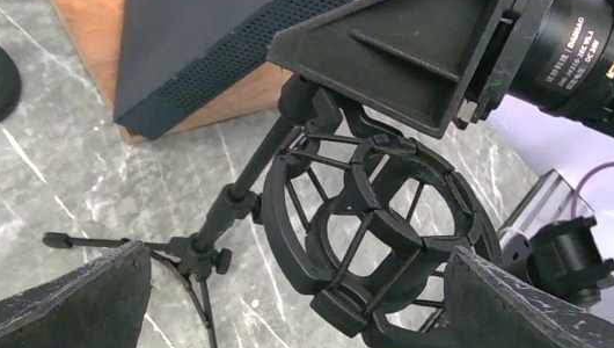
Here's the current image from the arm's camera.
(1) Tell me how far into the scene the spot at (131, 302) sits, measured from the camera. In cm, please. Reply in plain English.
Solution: The spot at (131, 302) appears at a camera distance of 13.2 centimetres.
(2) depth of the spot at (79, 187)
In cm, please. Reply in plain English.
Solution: In camera coordinates, the spot at (79, 187) has a depth of 45.0 centimetres.
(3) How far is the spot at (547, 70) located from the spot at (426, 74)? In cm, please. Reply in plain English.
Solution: The distance separating the spot at (547, 70) and the spot at (426, 74) is roughly 6.0 centimetres.
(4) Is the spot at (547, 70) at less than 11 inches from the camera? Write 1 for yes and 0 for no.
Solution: 1
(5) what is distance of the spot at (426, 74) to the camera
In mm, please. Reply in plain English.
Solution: The spot at (426, 74) sits 203 millimetres from the camera.
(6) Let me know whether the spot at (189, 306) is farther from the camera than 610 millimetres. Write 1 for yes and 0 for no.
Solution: 0
